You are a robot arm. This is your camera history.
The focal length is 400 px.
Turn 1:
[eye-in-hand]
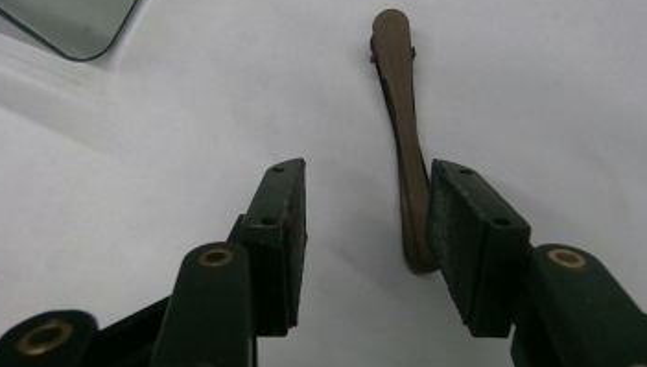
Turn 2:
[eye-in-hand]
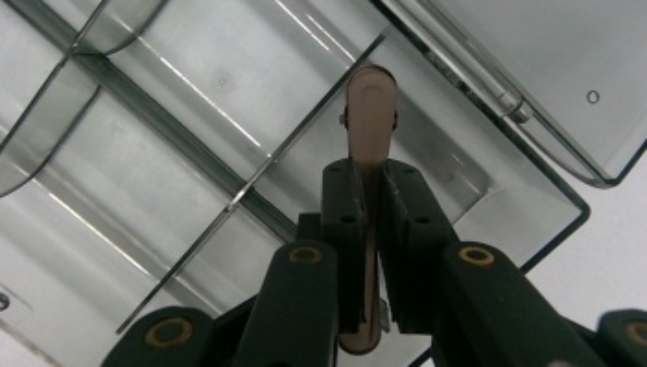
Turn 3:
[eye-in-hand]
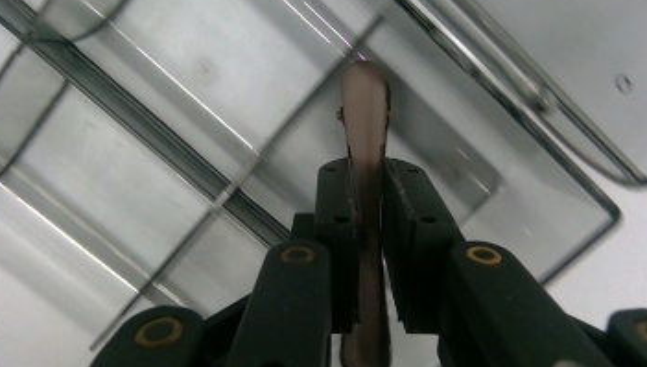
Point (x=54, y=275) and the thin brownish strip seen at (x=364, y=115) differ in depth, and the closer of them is the thin brownish strip seen at (x=364, y=115).
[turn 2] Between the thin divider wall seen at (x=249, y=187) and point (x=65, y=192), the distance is 6.6 cm.
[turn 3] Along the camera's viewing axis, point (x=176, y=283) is 13.5 cm out.
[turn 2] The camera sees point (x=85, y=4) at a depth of 12.5 cm.
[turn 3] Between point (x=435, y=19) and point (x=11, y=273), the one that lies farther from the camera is point (x=11, y=273).
